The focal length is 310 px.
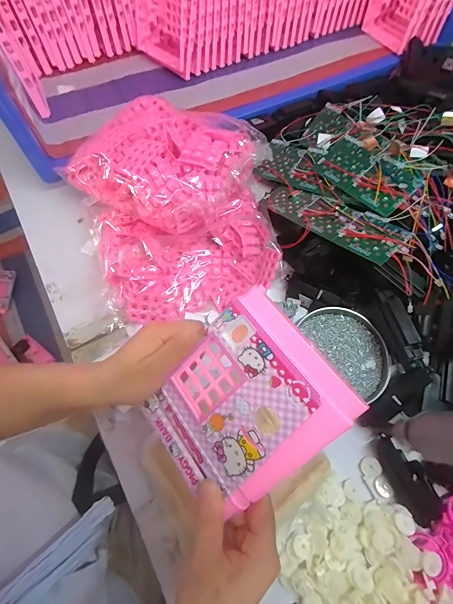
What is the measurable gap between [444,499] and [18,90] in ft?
2.712

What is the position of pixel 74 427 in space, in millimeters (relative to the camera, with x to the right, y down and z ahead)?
(-233, 193, 476)

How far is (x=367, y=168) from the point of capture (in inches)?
17.72

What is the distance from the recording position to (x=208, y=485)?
0.829 feet

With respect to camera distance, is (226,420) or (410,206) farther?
(410,206)

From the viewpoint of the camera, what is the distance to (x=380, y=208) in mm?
424

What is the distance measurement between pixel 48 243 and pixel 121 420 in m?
0.316

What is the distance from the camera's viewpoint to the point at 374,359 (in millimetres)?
436

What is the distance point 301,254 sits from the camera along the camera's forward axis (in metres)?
0.421

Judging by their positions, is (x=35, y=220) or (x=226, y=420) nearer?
(x=226, y=420)

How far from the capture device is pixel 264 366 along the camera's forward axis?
246 mm

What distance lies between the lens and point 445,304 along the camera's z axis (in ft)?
1.324

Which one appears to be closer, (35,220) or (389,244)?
(389,244)

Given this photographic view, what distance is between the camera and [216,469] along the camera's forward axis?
0.257 metres

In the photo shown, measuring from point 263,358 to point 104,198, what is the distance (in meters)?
0.363

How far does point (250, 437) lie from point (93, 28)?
788mm

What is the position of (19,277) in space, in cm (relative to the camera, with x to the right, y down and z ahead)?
(-82.6, -9.9, 124.3)

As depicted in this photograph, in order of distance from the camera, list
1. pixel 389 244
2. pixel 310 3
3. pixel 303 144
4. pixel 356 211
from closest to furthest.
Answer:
1. pixel 389 244
2. pixel 356 211
3. pixel 303 144
4. pixel 310 3

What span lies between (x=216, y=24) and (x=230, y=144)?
0.300 metres

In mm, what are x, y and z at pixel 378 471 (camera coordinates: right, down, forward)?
(190, 213, 390)

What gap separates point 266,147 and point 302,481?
45.1 cm

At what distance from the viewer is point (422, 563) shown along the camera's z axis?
337mm

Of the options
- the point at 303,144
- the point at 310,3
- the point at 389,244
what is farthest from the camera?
the point at 310,3
